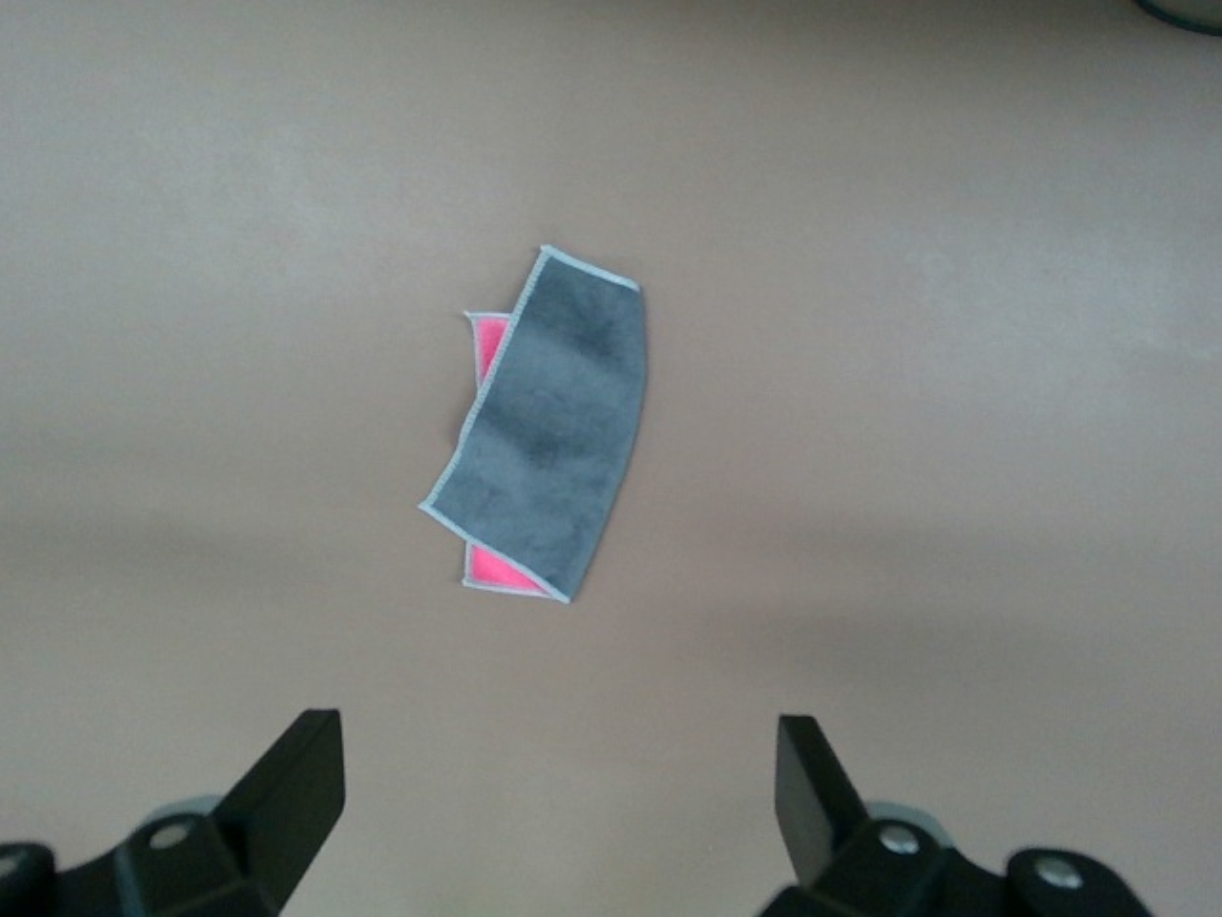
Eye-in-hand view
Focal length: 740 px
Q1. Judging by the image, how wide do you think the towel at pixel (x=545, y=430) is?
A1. About 0.126 metres

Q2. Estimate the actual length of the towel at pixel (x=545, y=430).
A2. About 0.234 metres

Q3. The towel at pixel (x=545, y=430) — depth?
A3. About 0.565 metres

